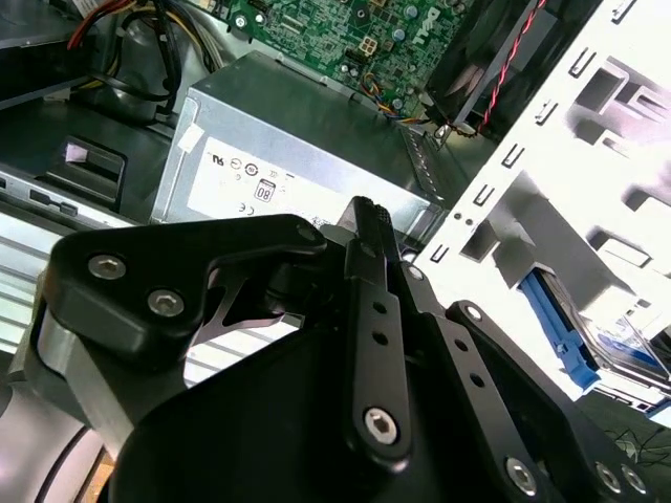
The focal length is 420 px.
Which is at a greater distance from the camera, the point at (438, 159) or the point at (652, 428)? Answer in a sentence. I think the point at (652, 428).
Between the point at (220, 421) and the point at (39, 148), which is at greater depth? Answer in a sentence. My answer is the point at (39, 148).
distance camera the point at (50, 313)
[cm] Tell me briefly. Roughly 7.3 cm from the viewpoint.
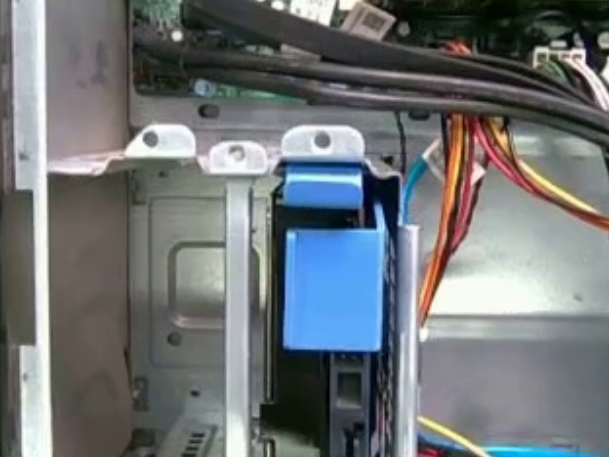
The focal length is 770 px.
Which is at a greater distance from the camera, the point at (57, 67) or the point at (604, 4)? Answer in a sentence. I think the point at (604, 4).
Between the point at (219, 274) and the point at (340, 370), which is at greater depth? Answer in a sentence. My answer is the point at (219, 274).
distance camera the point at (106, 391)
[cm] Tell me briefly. Roughly 28.2 cm from the viewpoint.
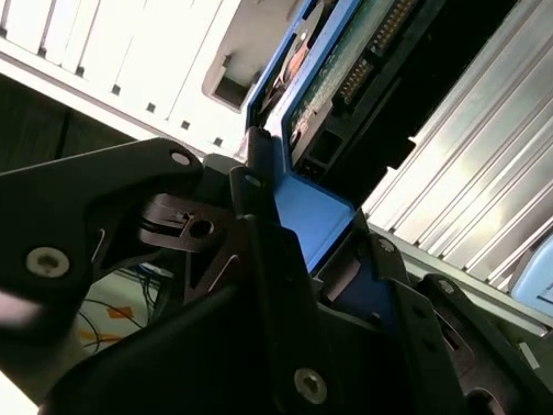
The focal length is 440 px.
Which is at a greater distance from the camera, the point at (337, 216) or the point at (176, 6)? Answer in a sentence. I think the point at (176, 6).
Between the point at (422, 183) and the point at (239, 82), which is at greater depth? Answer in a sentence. My answer is the point at (422, 183).
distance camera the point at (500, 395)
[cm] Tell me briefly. Roughly 10.1 cm from the viewpoint.
